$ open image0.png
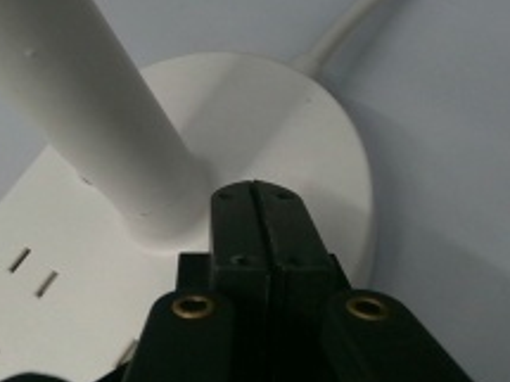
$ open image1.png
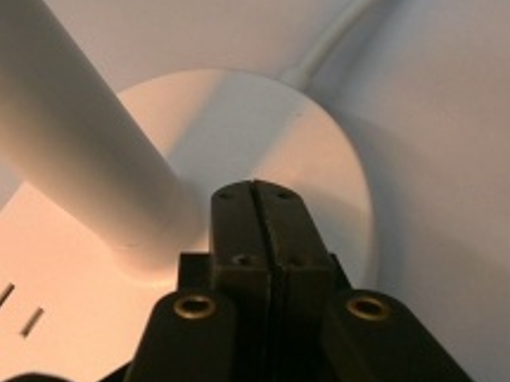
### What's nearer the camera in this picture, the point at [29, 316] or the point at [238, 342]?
the point at [238, 342]

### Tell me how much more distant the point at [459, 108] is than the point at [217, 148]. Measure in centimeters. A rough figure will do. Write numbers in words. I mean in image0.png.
two centimetres

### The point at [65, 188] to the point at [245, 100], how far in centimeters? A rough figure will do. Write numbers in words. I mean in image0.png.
six centimetres

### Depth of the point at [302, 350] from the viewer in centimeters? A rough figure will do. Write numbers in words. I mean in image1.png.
eight centimetres

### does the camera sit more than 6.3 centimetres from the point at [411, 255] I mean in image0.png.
yep

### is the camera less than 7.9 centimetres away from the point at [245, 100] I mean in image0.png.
nope

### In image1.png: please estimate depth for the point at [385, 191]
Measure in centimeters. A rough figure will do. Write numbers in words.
fifteen centimetres

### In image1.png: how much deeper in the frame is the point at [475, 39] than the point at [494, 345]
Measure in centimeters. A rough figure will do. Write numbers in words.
four centimetres

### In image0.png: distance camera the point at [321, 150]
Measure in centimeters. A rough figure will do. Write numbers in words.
thirteen centimetres

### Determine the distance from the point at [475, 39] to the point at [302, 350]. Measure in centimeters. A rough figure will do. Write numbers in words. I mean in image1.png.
thirteen centimetres

